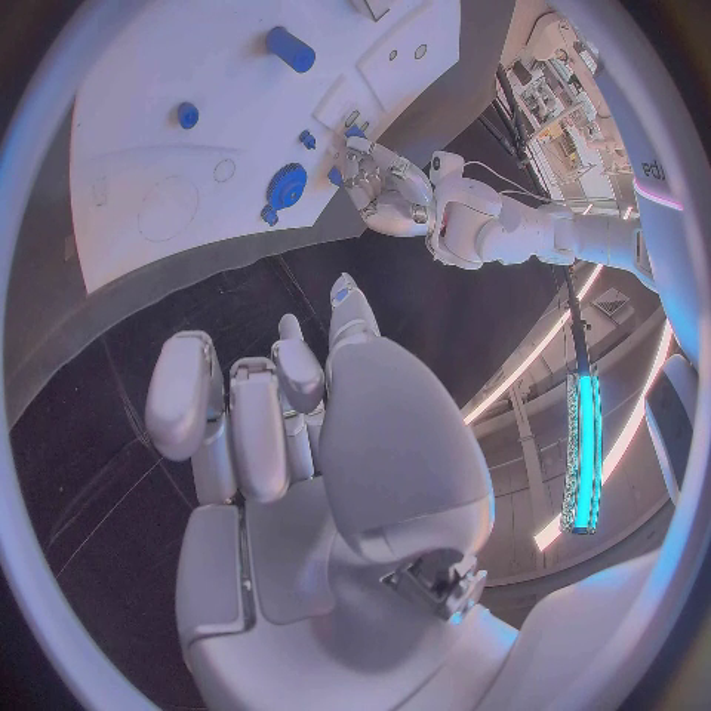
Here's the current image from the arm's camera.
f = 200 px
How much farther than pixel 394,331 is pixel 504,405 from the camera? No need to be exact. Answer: approximately 1148 millimetres
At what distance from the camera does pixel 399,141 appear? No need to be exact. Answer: approximately 318 millimetres
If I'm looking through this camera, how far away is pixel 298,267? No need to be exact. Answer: approximately 975 millimetres
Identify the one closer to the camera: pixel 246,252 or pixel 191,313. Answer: pixel 246,252
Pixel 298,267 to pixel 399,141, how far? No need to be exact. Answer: approximately 752 millimetres
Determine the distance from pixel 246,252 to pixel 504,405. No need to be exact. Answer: approximately 3105 millimetres
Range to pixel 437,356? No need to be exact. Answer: approximately 1106 millimetres
